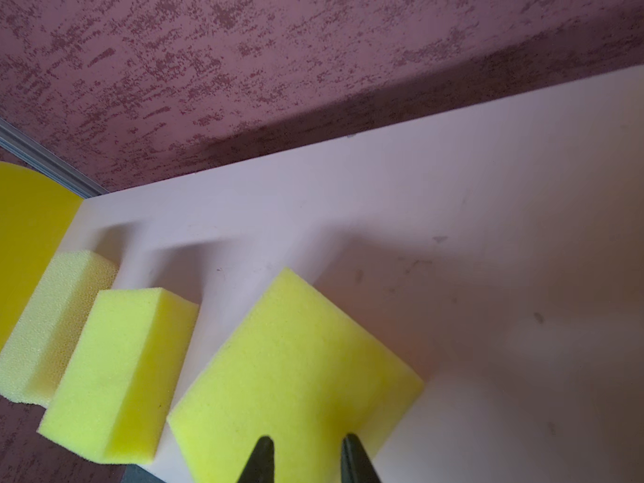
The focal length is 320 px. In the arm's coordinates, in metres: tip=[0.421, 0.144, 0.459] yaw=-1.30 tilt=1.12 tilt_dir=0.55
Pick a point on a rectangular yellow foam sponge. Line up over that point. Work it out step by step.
Rectangular yellow foam sponge: at (105, 414)
Spot straight below the gripper: (324, 460)
Offset right in the picture ≈ -0.118 m
Offset up in the picture ≈ 0.023 m
Picture right, in the arm's axes = (cos(yaw), sin(yaw)) = (cos(-1.30), sin(-1.30)) = (0.267, -0.964)
Picture up, in the arm's axes = (-sin(yaw), cos(yaw)) = (0.964, 0.267)
Move = offset right * picture right + offset up * picture up = -0.118 * (0.267, -0.964) + 0.023 * (0.964, 0.267) = (-0.009, 0.120) m
Target = tip + move = (0.421, 0.144) + (-0.009, 0.120) = (0.412, 0.264) m
Length of the move = sqrt((-0.009)^2 + 0.120^2) = 0.120 m
Lined up before moving (within 0.02 m)? 0.120 >= 0.02, so no
